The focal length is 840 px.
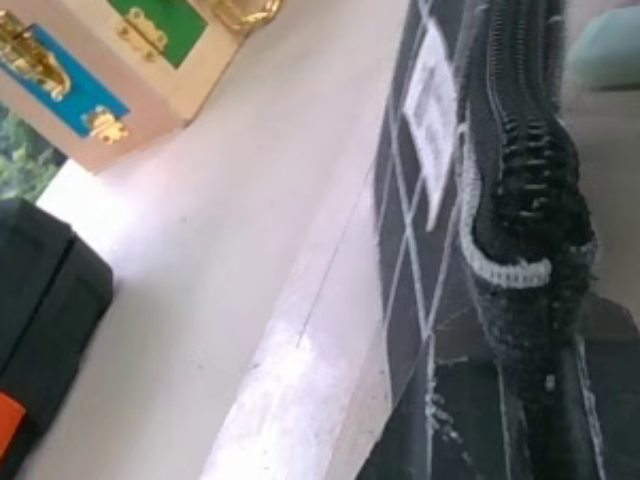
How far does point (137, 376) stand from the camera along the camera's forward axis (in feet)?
1.054

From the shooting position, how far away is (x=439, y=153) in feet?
0.452

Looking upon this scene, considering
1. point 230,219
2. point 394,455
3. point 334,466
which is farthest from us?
point 230,219

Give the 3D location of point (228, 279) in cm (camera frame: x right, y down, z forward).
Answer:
(-3.3, 1.5, 32.4)

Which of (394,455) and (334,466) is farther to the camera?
(334,466)

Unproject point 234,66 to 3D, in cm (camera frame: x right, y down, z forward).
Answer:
(-4.6, -9.8, 49.9)

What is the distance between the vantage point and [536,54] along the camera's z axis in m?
0.101

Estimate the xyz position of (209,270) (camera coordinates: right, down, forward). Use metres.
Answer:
(-0.042, 0.013, 0.341)

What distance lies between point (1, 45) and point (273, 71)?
14.7 centimetres

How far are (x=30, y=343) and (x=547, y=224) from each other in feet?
0.992

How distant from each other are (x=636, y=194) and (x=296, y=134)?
0.652 ft

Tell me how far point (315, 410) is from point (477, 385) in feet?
0.525

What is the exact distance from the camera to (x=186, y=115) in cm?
48.3

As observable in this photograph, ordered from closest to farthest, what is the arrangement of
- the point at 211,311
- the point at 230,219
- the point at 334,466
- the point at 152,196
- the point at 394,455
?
the point at 394,455, the point at 334,466, the point at 211,311, the point at 230,219, the point at 152,196

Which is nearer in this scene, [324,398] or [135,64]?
[324,398]

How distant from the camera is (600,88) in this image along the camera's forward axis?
0.776 ft

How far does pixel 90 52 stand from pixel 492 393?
431 mm

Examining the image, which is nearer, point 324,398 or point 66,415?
point 324,398

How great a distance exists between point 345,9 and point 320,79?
0.062m

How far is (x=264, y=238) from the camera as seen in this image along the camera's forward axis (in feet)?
1.067

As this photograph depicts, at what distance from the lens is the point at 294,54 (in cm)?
44.5

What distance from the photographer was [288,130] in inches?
15.11

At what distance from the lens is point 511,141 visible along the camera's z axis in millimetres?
84
